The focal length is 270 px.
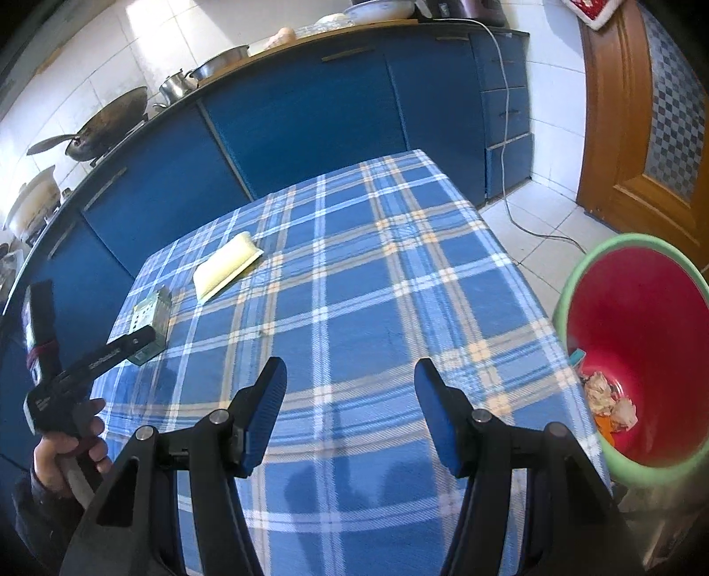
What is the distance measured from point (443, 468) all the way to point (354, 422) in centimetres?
6.0

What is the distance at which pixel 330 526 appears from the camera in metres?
0.112

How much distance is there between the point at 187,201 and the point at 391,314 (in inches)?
22.59

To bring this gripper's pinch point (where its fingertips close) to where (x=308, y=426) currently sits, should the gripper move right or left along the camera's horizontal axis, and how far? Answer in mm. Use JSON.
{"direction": "left", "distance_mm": 29}

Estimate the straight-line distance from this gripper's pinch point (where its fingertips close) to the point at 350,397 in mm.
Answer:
45

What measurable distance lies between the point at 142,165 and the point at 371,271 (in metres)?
0.572

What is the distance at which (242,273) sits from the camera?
28.9cm

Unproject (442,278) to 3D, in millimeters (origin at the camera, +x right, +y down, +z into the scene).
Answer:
(70, -11, 200)

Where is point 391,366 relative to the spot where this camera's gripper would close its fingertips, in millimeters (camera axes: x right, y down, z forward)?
(24, 10, 40)

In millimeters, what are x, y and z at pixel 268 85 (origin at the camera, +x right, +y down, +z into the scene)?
(-183, -458, 451)

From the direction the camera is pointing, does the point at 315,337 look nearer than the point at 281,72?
Yes

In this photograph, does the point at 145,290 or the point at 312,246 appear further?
the point at 145,290

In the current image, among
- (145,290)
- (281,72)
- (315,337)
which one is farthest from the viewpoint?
(281,72)

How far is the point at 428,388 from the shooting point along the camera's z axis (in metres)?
0.097

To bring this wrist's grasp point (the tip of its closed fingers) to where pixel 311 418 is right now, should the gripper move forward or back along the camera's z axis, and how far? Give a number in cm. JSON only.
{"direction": "forward", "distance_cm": 3.2}

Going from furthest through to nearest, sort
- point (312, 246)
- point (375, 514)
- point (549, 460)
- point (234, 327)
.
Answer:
point (312, 246)
point (234, 327)
point (375, 514)
point (549, 460)

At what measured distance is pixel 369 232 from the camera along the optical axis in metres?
0.262

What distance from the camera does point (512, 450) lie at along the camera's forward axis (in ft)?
0.200

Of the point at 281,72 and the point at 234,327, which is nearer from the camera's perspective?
the point at 234,327

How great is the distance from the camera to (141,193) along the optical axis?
0.449m

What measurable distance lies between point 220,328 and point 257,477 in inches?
5.88

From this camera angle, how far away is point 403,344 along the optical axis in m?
0.177

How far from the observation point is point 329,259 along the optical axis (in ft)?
0.840

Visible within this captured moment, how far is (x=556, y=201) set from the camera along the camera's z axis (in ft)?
3.174

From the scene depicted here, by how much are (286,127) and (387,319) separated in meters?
0.558

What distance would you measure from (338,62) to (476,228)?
1.885 ft

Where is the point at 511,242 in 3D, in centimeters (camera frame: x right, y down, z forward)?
(61.9, -19.6, 90.9)
